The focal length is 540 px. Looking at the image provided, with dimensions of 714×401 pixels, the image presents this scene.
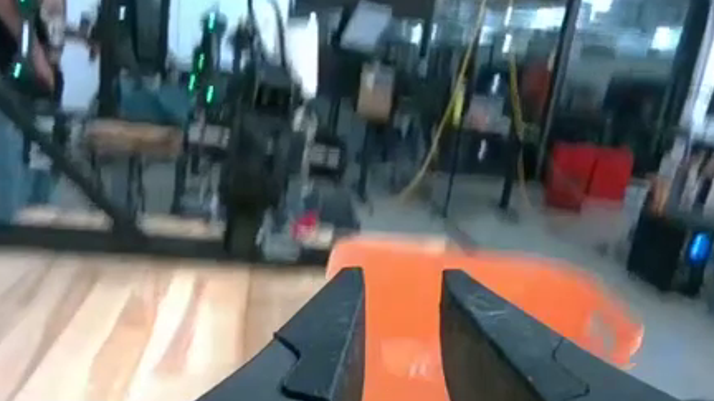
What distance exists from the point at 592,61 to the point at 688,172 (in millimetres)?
1516

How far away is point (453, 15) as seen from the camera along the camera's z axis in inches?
162.44

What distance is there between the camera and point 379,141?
13.629ft

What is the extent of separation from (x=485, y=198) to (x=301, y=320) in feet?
15.50

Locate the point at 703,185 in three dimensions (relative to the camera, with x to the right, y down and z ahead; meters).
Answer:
(2.175, -0.093, 3.323)

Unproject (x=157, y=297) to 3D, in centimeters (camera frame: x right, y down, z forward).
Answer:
(-24.4, 12.0, 65.7)

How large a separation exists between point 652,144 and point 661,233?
196.9cm

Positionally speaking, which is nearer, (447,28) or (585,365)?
(585,365)

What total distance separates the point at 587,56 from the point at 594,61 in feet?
0.26

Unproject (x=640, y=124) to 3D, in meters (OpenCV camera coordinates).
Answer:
(2.531, -0.679, 4.750)

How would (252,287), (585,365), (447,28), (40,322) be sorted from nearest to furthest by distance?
1. (585,365)
2. (40,322)
3. (252,287)
4. (447,28)

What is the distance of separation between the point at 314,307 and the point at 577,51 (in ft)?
16.25

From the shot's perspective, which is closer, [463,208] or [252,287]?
[252,287]

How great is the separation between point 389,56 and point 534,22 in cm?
131.5

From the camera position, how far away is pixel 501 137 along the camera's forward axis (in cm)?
449.5

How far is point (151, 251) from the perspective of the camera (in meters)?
0.76

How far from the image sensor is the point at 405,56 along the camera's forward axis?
4.05m

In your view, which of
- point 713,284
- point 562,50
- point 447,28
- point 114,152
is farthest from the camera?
point 562,50

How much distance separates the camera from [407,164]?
425.4 cm

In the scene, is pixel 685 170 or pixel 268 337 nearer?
pixel 268 337

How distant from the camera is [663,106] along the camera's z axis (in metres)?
4.75

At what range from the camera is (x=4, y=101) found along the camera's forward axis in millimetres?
676

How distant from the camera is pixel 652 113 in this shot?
15.567 feet
